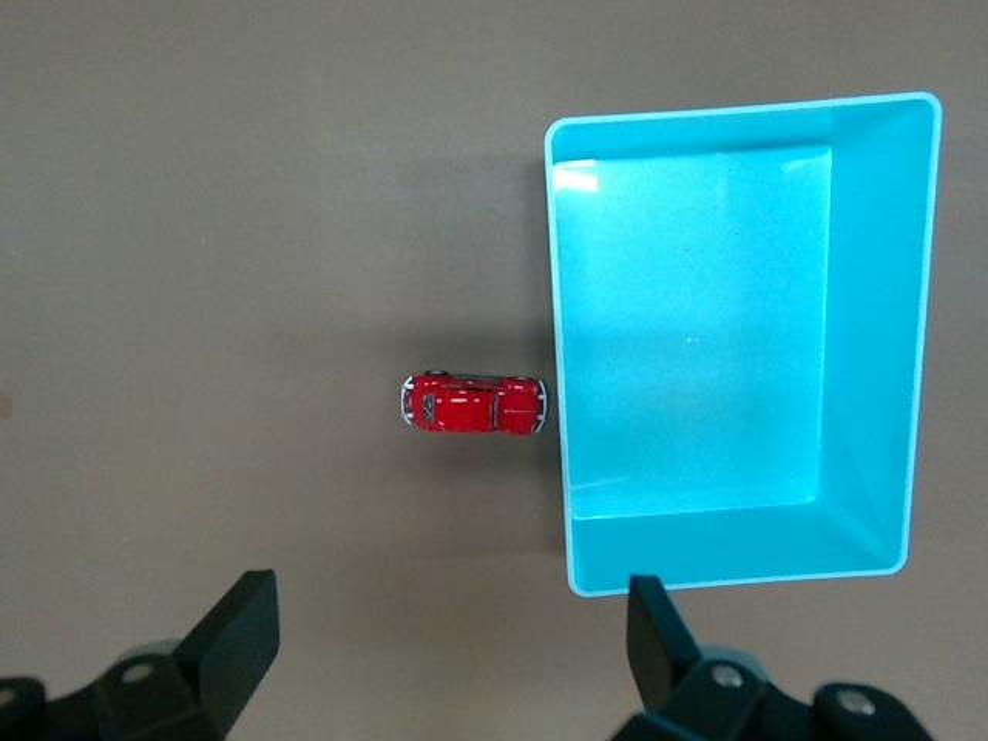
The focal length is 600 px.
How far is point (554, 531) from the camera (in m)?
0.52
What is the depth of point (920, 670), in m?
0.54
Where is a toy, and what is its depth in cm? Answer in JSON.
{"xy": [440, 402], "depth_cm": 45.7}
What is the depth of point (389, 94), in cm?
44.9
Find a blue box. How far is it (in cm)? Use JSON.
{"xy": [738, 250], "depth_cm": 47.3}
